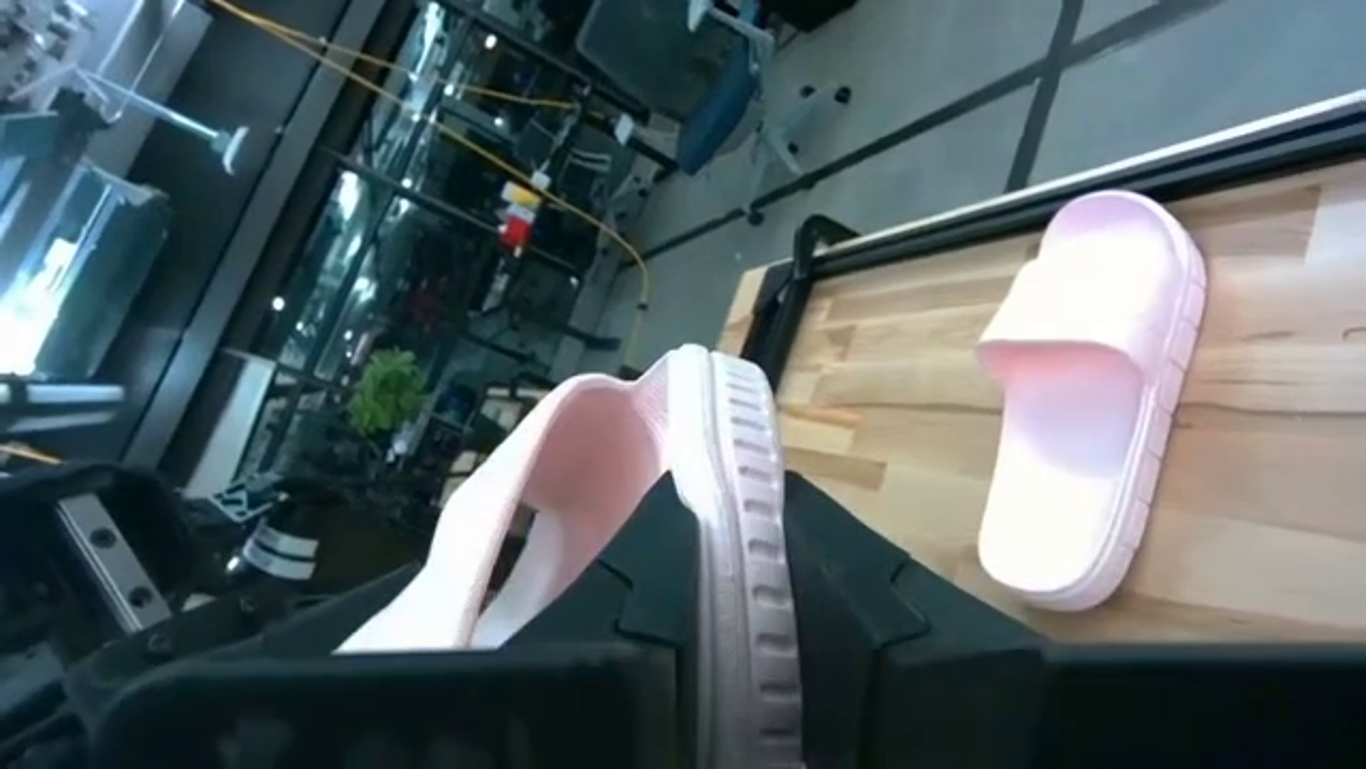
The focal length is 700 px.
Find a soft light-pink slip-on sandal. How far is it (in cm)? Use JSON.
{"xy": [1089, 338], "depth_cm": 35.8}
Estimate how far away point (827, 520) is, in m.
0.087
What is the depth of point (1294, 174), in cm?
35.9
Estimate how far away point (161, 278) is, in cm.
421.4
